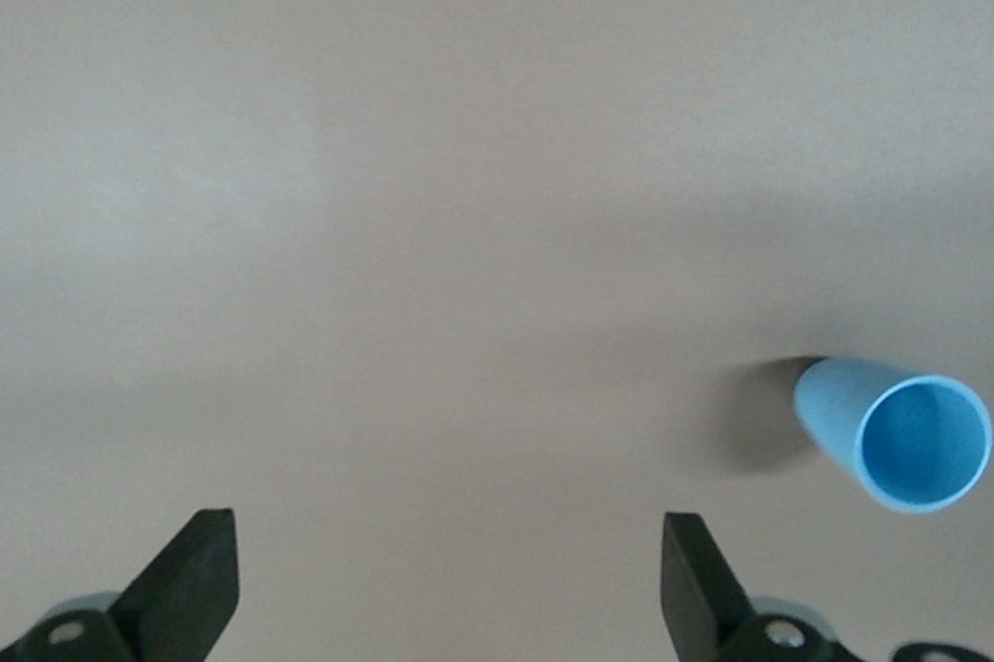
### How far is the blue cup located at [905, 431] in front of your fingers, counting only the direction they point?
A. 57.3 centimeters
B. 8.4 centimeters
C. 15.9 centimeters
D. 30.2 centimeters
D.

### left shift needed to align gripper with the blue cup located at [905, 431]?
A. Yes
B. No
B.

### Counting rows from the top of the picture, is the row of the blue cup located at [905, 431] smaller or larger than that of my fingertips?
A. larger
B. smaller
B.

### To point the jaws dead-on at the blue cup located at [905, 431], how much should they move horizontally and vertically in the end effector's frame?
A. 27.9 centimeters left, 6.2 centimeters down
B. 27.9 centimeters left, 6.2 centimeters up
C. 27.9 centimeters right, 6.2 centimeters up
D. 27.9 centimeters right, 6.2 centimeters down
D.

